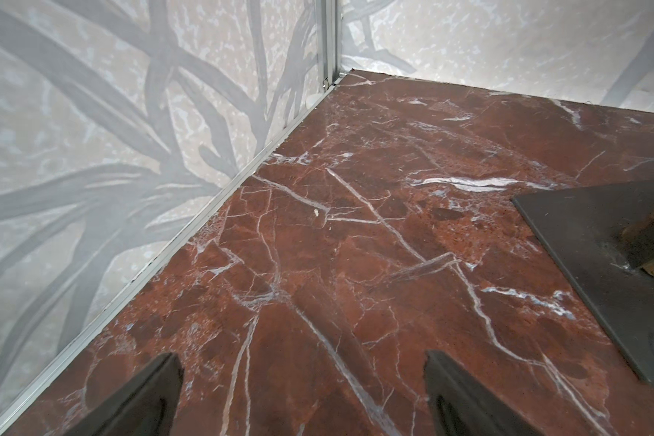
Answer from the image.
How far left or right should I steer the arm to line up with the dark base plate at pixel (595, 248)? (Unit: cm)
23.0 to the right
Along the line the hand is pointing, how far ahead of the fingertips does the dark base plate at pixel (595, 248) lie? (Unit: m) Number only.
0.103
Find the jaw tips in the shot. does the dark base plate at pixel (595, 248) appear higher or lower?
higher
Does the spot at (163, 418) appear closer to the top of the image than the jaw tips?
no
